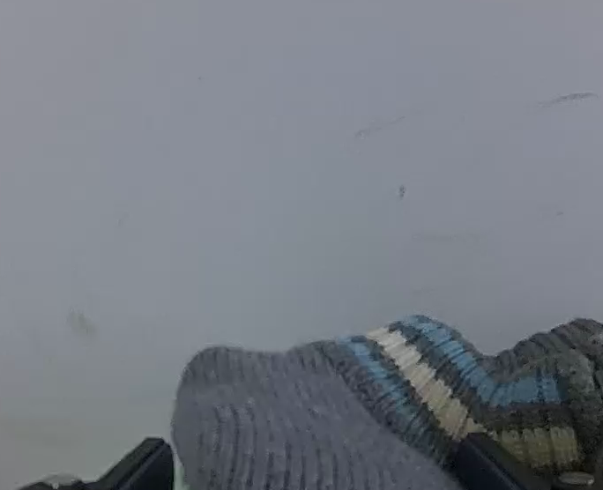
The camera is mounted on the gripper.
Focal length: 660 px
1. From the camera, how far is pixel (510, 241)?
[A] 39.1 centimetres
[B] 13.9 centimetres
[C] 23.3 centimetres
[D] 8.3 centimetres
C
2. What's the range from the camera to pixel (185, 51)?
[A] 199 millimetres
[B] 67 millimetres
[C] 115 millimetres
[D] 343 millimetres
A
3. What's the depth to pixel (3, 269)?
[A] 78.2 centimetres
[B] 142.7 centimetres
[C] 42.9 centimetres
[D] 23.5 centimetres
D
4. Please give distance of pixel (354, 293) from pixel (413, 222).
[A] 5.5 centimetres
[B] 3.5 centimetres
B
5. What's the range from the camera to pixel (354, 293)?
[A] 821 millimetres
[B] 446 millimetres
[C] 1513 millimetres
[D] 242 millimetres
D
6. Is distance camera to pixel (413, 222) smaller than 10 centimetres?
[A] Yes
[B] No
B
